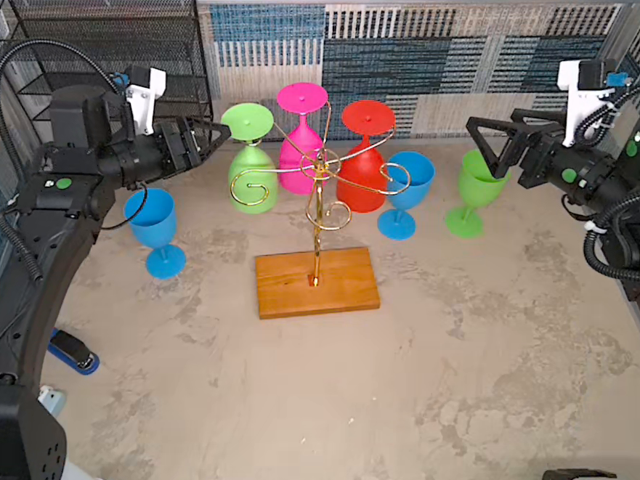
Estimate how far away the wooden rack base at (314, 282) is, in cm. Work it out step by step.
Physical size ≈ 22.0 cm
Opposite edges: (254, 288), (375, 276)
Apparent size = √((375 − 254)² + (288 − 276)²) = 122 px
Focal length ≈ 550 px
Depth = focal length × physical size ÷ apparent size = 550 × 22.0 ÷ 122 = 99.2 cm
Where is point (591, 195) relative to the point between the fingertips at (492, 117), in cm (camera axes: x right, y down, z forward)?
7.3, 9.8, -9.1
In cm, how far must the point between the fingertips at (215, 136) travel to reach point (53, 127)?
23.1
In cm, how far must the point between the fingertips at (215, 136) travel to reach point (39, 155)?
24.0
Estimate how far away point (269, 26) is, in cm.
104.5
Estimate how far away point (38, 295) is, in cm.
48.7
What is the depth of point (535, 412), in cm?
85.9
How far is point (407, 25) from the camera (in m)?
1.049
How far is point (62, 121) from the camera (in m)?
0.584
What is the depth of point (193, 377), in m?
0.904
